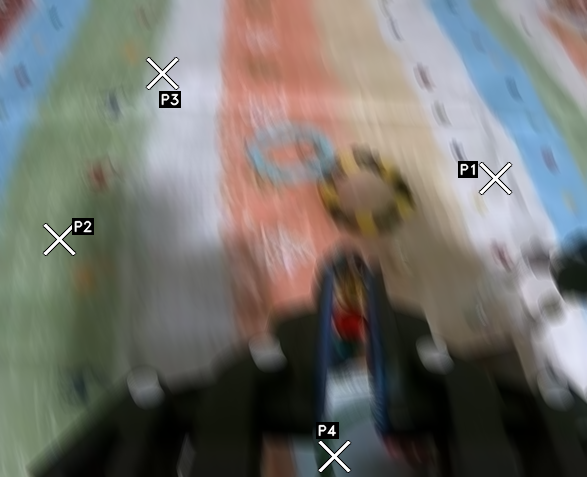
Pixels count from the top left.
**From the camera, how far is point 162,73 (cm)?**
Looks like 35.5 cm.

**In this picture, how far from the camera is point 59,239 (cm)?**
Looks like 25.9 cm.

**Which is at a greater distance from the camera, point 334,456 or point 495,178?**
That would be point 495,178.

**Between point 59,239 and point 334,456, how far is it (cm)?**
About 24.0 cm apart.

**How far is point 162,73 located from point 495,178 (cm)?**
That's roughly 35.5 cm.

